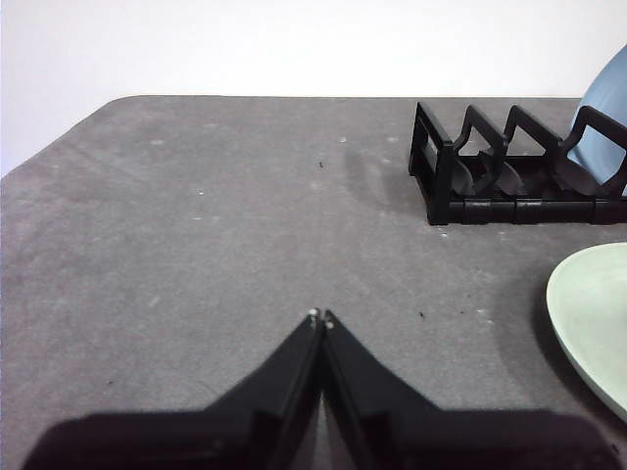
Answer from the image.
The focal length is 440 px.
camera-nearest of the spot at pixel (578, 36) and the spot at pixel (62, 347): the spot at pixel (62, 347)
measured depth of the spot at pixel (421, 321): 0.299 m
depth offset the spot at pixel (202, 81) relative to the spot at pixel (566, 236): 0.348 m
